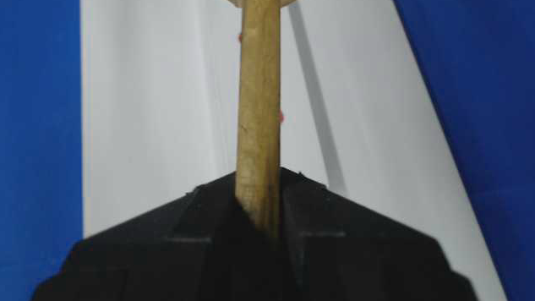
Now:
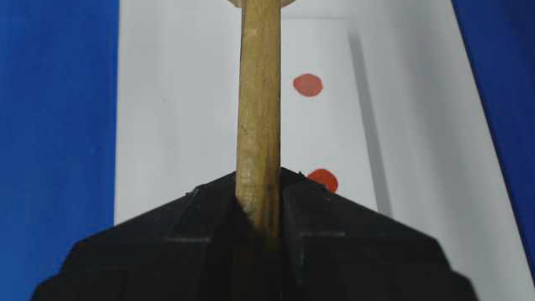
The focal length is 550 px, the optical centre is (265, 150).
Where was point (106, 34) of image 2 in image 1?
out of view
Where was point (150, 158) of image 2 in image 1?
[111, 43]
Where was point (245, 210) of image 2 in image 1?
moved
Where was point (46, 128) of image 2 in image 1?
[22, 23]
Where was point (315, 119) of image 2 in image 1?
hidden
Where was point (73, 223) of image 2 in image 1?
[48, 90]
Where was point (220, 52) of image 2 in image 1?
out of view
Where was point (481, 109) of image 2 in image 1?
out of view
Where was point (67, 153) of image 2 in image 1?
[40, 40]
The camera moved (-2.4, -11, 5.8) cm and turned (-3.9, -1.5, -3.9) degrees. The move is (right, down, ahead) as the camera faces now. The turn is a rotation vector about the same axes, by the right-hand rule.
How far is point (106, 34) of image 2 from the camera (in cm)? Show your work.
In image 1: out of view, so can't triangulate
Depth by eye ≈ 34.5 cm
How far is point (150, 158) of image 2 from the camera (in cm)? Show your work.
In image 1: (111, 43)
Lens distortion: small
Corrected for the turn = (111, 43) rotated by (3.9, 1.5, 3.9) degrees = (133, -5)
Parallax in y = -5 − 158 = -163 px
Pixels from centre = -5 − 150 = -155 px
Depth = (focal length × move down − pixels from centre × move ahead) / parallax = (550 × (-11) − (-155) × 5.8) / (-163) = (-6050 − (-899)) / (-163) = -5151 / (-163) = 31.6 cm
